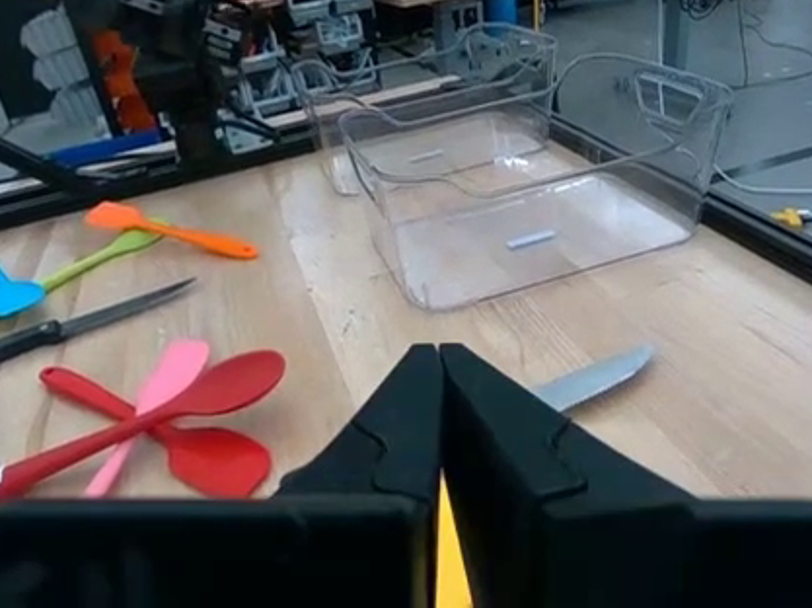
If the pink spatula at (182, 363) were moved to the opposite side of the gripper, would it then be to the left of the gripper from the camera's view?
no
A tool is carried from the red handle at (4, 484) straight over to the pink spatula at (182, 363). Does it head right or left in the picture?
right
